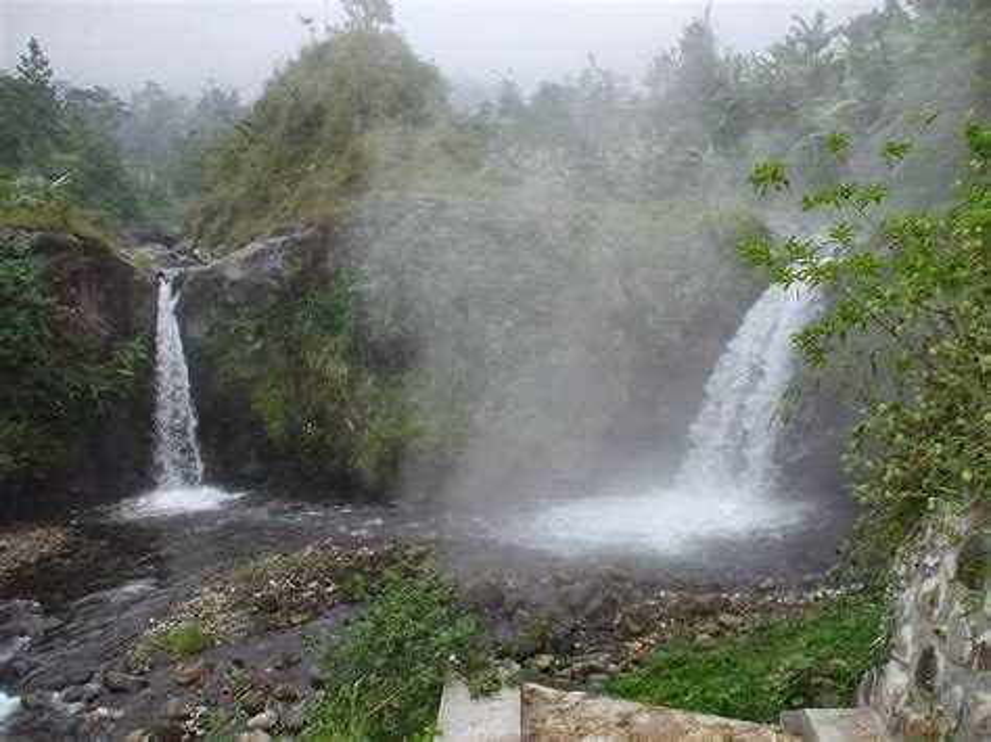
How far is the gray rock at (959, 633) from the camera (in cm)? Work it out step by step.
Edge pixels: (959, 609), (953, 660)
Physical size ≈ 21.2 cm
Size in pixels = sqrt((959 - 953)^2 + (660 - 609)^2) = 51 px
Focal length ≈ 790 px
Distance from the camera = focal length * physical size / size in pixels = 790 * 21.2 / 51 = 328.4 cm
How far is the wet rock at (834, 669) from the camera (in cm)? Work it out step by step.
Edge pixels: (818, 668), (849, 668)
Physical size ≈ 19.9 cm
Size in pixels = 849 - 818 = 31 px
Distance from the camera = focal length * physical size / size in pixels = 790 * 19.9 / 31 = 507.1 cm
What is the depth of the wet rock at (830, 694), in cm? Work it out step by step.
Edge pixels: (827, 678), (827, 707)
Physical size ≈ 17.9 cm
Size in pixels = 707 - 678 = 29 px
Distance from the camera = focal length * physical size / size in pixels = 790 * 17.9 / 29 = 487.6 cm
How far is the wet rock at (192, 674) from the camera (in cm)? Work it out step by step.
Edge pixels: (173, 678), (211, 666)
Physical size ≈ 38.4 cm
Size in pixels = sqrt((211 - 173)^2 + (678 - 666)^2) = 40 px
Distance from the camera = focal length * physical size / size in pixels = 790 * 38.4 / 40 = 758.4 cm
